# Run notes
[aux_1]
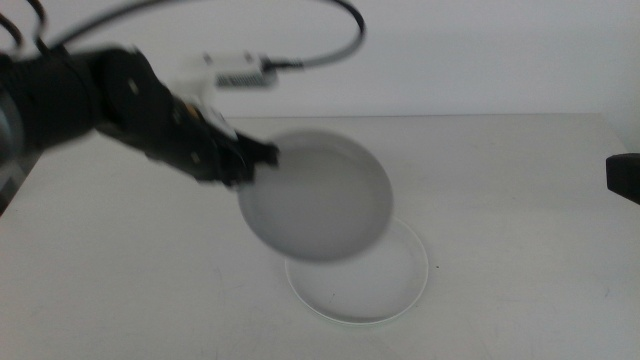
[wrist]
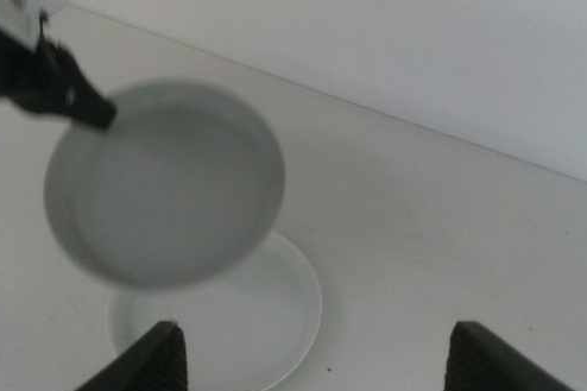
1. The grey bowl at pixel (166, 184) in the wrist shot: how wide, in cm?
18.3
